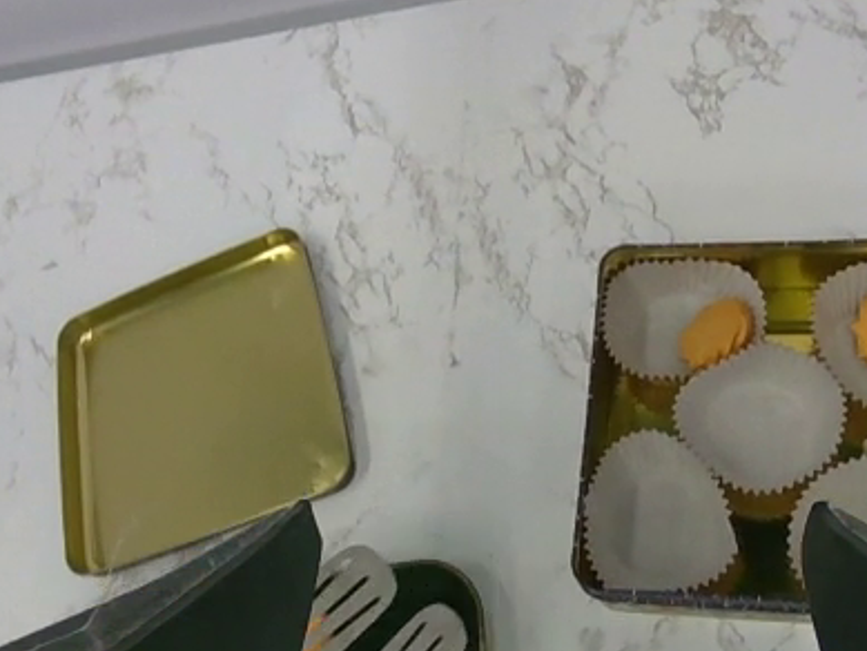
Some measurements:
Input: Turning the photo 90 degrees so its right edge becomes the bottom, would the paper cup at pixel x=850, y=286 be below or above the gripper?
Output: below
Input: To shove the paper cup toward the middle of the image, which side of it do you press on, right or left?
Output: right
